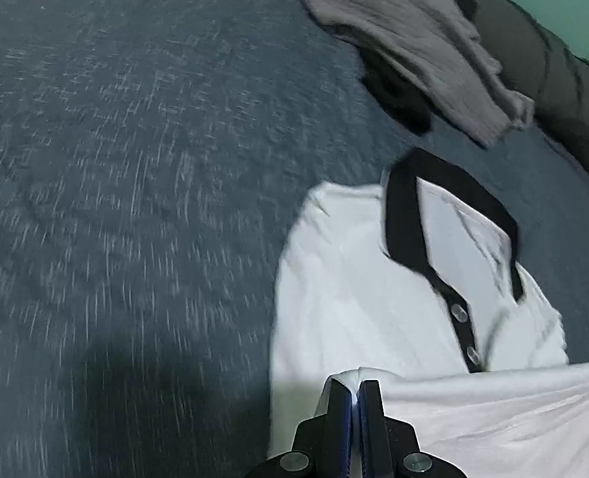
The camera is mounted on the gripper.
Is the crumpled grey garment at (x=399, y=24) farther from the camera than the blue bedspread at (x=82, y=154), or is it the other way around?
crumpled grey garment
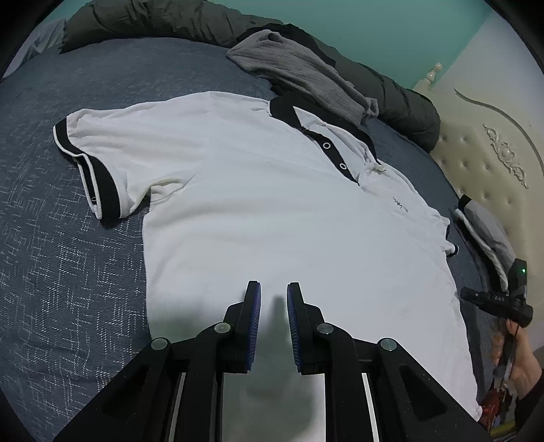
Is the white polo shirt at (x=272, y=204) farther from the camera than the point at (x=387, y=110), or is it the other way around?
point at (x=387, y=110)
